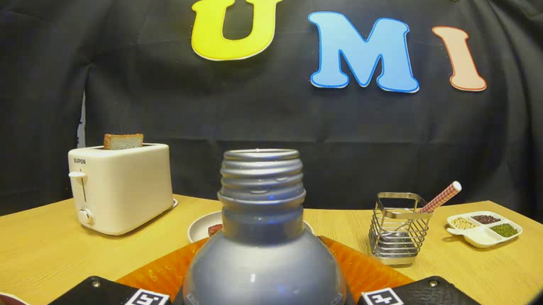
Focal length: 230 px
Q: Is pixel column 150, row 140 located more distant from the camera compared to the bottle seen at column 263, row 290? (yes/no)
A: yes
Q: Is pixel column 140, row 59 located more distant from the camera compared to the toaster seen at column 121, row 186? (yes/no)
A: yes
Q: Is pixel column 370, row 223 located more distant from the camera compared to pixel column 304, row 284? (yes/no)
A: yes
